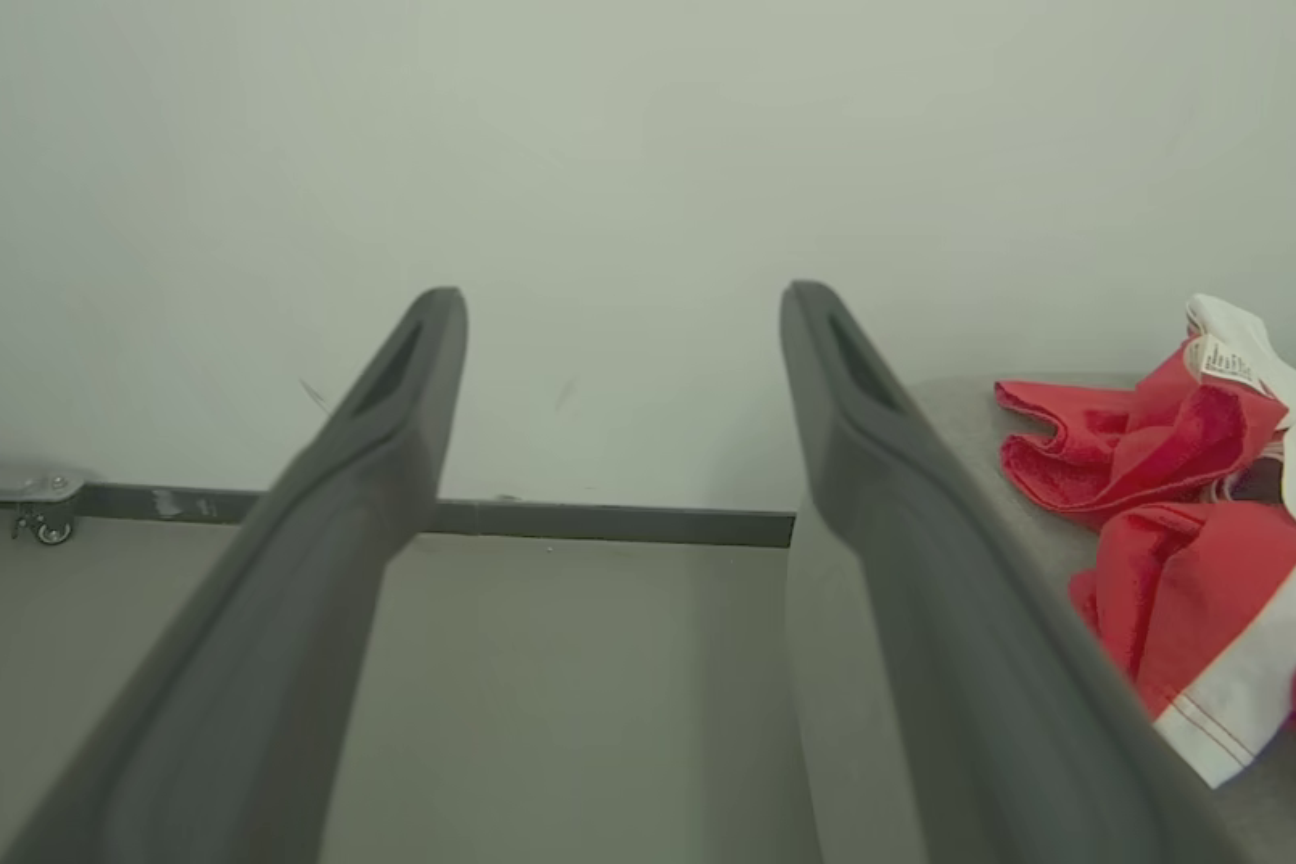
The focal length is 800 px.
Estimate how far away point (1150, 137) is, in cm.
65.2
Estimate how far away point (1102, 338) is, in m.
0.75
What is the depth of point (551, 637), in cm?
82.0
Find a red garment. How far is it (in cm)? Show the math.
Position in the image: (1150, 440)
Edge pixels: (1004, 464), (1285, 407)
Apparent span = sqrt((1285 - 1004)**2 + (464 - 407)**2) = 287 px
Physical span ~ 13.5 cm
Depth = focal length * physical span / apparent span = 800 * 13.5 / 287 = 37.6 cm
